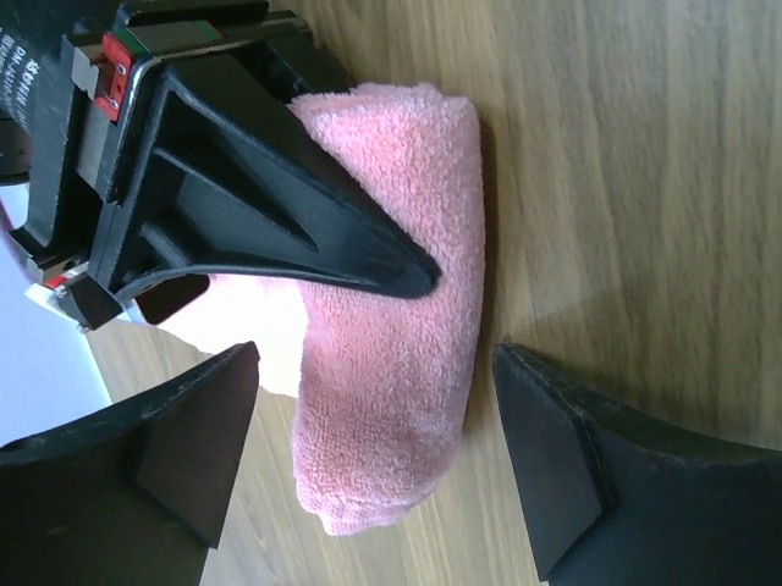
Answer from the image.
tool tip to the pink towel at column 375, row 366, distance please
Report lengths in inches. 0.3 inches
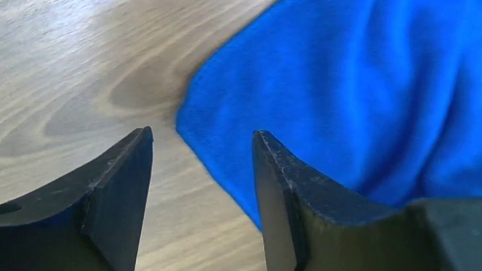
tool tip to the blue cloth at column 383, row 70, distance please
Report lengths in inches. 4.4 inches
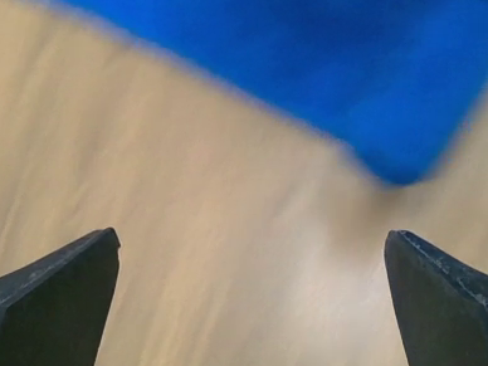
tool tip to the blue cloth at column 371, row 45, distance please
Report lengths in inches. 5.9 inches
